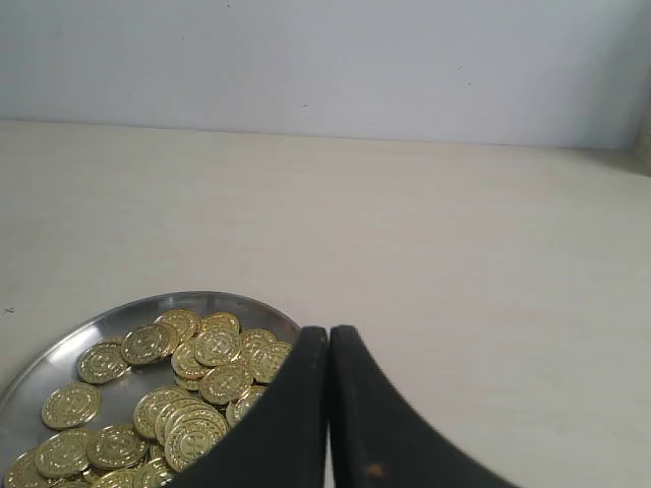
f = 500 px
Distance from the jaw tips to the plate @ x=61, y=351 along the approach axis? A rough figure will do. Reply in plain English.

The axial distance from the jaws to the plate @ x=61, y=351 is 0.20 m.

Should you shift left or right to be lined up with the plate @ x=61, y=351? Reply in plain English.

The lateral correction needed for the plate @ x=61, y=351 is to the left.

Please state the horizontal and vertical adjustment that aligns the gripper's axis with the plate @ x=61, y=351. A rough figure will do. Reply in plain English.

The sideways and vertical offset from the gripper's axis to the plate @ x=61, y=351 is 0.18 m to the left and 0.13 m down.

